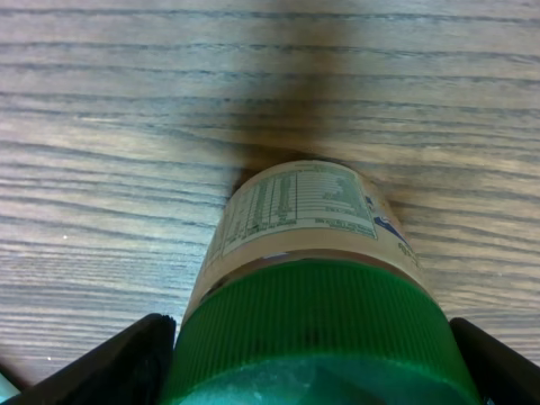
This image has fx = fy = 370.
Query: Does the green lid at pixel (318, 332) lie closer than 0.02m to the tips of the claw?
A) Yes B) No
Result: B
